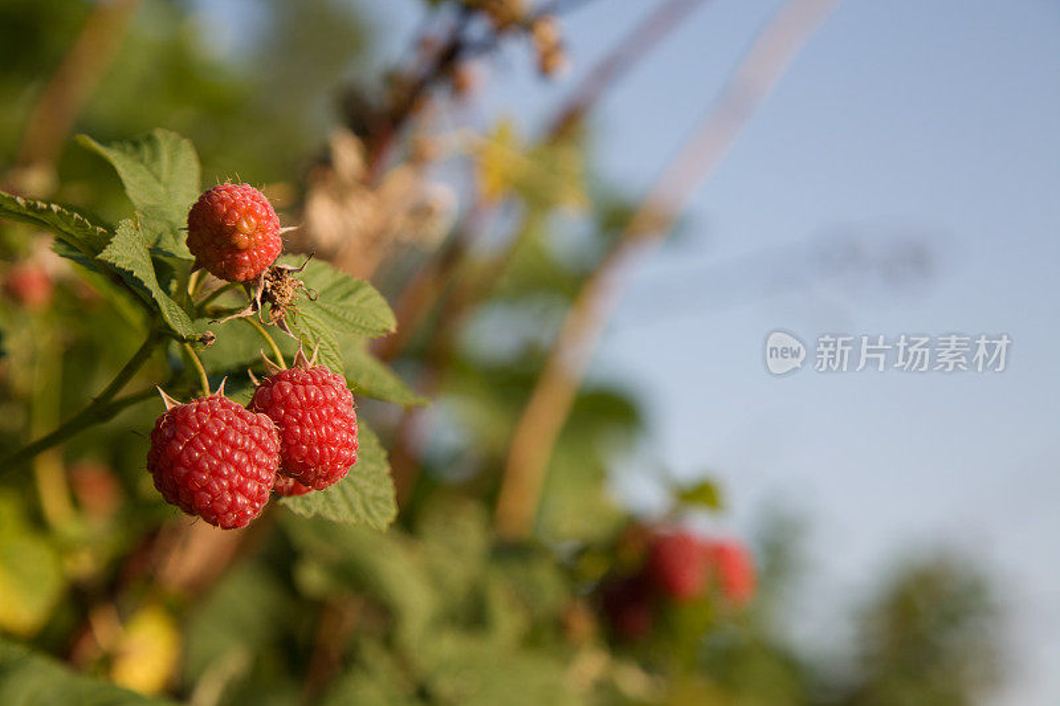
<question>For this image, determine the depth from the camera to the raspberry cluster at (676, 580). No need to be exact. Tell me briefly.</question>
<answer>0.39 metres from the camera.</answer>
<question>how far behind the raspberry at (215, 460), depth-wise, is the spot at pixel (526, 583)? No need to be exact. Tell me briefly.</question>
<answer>Roughly 0.21 metres.</answer>
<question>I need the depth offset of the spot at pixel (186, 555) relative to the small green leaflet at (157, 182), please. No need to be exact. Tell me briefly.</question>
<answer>Around 0.15 metres deeper.</answer>
